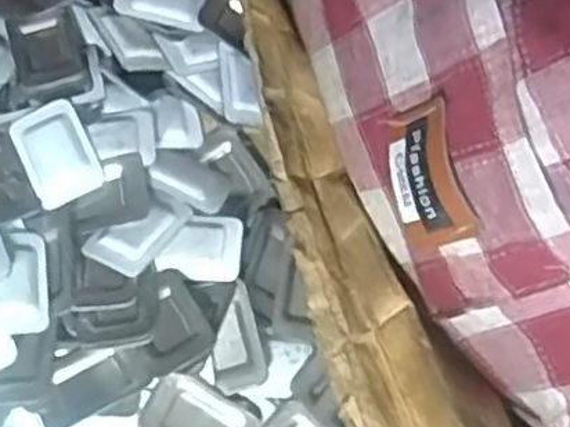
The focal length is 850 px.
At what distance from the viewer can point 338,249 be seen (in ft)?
1.047

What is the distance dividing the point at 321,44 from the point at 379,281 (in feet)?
0.294

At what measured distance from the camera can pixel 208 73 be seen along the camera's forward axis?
35.2 centimetres

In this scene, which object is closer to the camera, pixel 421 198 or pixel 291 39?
pixel 421 198

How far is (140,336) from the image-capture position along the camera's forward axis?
0.288m

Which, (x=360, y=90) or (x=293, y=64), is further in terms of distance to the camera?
(x=293, y=64)

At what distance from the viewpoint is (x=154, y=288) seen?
0.310 meters

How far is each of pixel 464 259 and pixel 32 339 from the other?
14.6 centimetres

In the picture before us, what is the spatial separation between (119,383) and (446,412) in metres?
0.108

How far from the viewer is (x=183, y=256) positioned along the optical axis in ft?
1.027

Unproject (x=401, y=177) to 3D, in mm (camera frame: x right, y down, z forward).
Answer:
(37, -11, 271)

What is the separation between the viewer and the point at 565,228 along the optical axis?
234 mm

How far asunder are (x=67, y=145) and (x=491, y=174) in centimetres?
15.7

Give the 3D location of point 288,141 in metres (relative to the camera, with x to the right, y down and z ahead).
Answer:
(0.001, -0.028, 0.335)

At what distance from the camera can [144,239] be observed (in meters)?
0.308

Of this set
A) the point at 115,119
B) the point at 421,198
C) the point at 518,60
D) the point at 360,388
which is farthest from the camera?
the point at 115,119

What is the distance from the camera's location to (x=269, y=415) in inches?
12.15

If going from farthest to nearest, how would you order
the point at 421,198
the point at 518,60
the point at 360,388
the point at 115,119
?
the point at 115,119, the point at 360,388, the point at 421,198, the point at 518,60

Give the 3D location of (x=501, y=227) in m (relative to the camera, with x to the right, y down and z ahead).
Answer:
(0.062, 0.004, 0.250)

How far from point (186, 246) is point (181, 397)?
5.5 centimetres

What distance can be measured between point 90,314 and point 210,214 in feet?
0.202

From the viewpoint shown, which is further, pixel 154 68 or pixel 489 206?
pixel 154 68

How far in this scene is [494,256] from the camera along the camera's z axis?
0.258 m
